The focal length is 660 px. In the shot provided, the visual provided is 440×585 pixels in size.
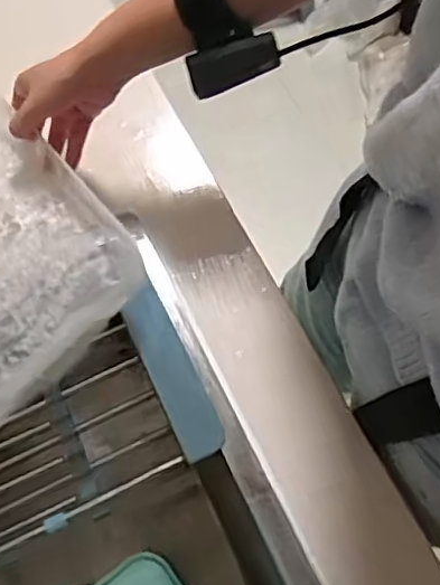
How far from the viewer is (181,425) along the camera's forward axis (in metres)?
0.559

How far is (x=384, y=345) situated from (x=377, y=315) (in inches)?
0.78

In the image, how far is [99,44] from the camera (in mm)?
489

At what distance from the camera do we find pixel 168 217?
0.629 metres

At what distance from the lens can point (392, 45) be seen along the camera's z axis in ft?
5.286

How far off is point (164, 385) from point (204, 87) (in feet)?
0.810

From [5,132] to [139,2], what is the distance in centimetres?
19.0

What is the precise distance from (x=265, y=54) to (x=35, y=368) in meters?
0.299

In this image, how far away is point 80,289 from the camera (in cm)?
52.4

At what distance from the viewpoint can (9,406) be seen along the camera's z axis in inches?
20.11

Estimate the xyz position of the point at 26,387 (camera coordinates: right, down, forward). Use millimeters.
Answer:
(-151, 72, 514)

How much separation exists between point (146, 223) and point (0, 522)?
0.297m

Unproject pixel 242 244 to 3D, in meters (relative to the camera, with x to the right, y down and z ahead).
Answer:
(0.019, -0.047, 0.624)

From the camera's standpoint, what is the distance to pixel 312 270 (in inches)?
27.03

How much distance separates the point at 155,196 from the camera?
63.4 cm

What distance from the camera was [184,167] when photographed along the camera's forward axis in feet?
2.575

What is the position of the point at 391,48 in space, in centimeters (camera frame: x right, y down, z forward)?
(41.9, -60.2, 161.1)
